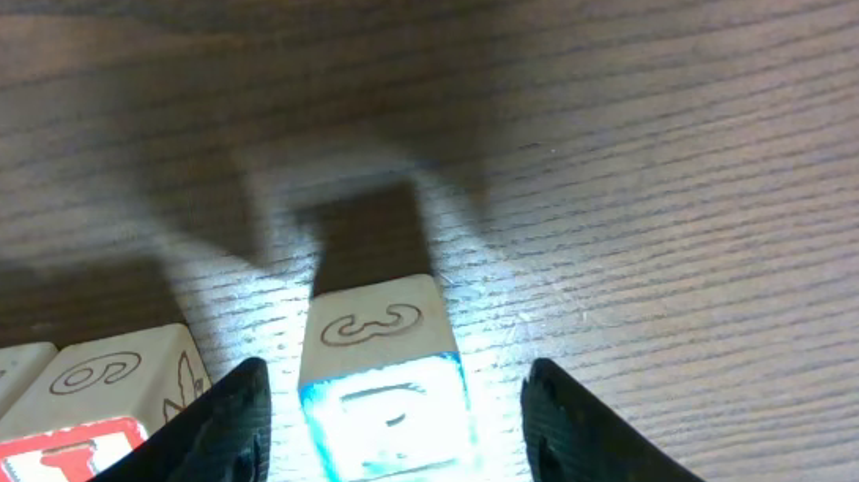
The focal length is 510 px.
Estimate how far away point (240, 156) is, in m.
0.106
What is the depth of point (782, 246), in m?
0.124
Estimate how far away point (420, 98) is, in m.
0.105
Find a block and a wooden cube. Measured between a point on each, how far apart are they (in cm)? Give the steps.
Block: pixel (117, 385), depth ~ 9.9 cm
Wooden cube: pixel (380, 378), depth ~ 9.1 cm
Gap in the image plane ~ 5.2 cm
Depth gap = 9.9 - 9.1 = 0.8 cm
Straight-line distance = sqrt(gap in the image plane**2 + depth gap**2) = sqrt(5.2**2 + 0.8**2) = 5.3 cm
